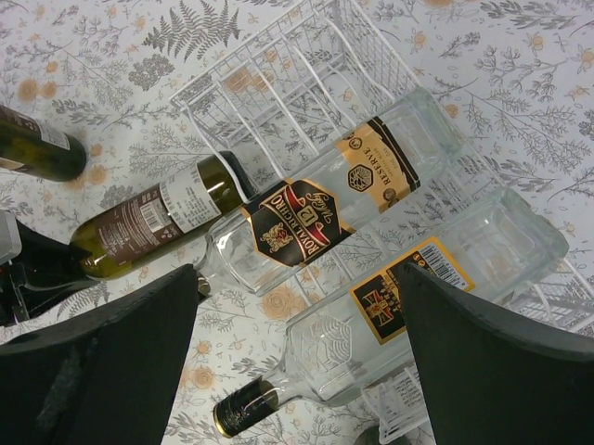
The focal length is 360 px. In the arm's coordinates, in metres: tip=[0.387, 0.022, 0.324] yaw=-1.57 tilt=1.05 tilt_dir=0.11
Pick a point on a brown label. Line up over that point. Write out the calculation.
Brown label: pixel (376, 296)
Where the gripper would land: (348, 283)
Offset right in the picture ≈ 0.032 m
Offset up in the picture ≈ -0.012 m
Picture right, in the arm's axes = (cos(yaw), sin(yaw)) = (cos(-1.57), sin(-1.57)) = (0.001, -1.000)
Picture up, in the arm's axes = (-sin(yaw), cos(yaw)) = (1.000, 0.001)
Move = offset right × picture right + offset up × picture up = 0.032 × (0.001, -1.000) + (-0.012) × (1.000, 0.001) = (-0.012, -0.032) m
New position = tip + move = (0.387, 0.022) + (-0.012, -0.032) = (0.375, -0.010) m
Length of the move = √((-0.012)² + (-0.032)²) = 0.034 m
Lined up before the move (within 0.02 m)? 0.034 ≥ 0.02, so no
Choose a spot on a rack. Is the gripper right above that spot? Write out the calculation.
Rack: pixel (351, 79)
Where the gripper would land: (348, 283)
Offset right in the picture ≈ 0.013 m
Offset up in the picture ≈ 0.267 m
Picture right, in the arm's axes = (cos(yaw), sin(yaw)) = (cos(-1.57), sin(-1.57)) = (0.001, -1.000)
Picture up, in the arm's axes = (-sin(yaw), cos(yaw)) = (1.000, 0.001)
Move = offset right × picture right + offset up × picture up = 0.013 × (0.001, -1.000) + 0.267 × (1.000, 0.001) = (0.267, -0.013) m
New position = tip + move = (0.387, 0.022) + (0.267, -0.013) = (0.654, 0.009) m
Length of the move = √(0.267² + (-0.013)²) = 0.267 m
Lined up (within 0.02 m)? 0.267 ≥ 0.02, so no
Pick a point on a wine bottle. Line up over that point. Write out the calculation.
Wine bottle: pixel (174, 212)
Where the gripper would land: (348, 283)
Offset right in the picture ≈ -0.166 m
Offset up in the picture ≈ 0.071 m
Picture right, in the arm's axes = (cos(yaw), sin(yaw)) = (cos(-1.57), sin(-1.57)) = (0.001, -1.000)
Picture up, in the arm's axes = (-sin(yaw), cos(yaw)) = (1.000, 0.001)
Move = offset right × picture right + offset up × picture up = -0.166 × (0.001, -1.000) + 0.071 × (1.000, 0.001) = (0.071, 0.166) m
New position = tip + move = (0.387, 0.022) + (0.071, 0.166) = (0.458, 0.188) m
Length of the move = √(0.071² + 0.166²) = 0.181 m
Lined up before the move (within 0.02 m)? 0.181 ≥ 0.02, so no
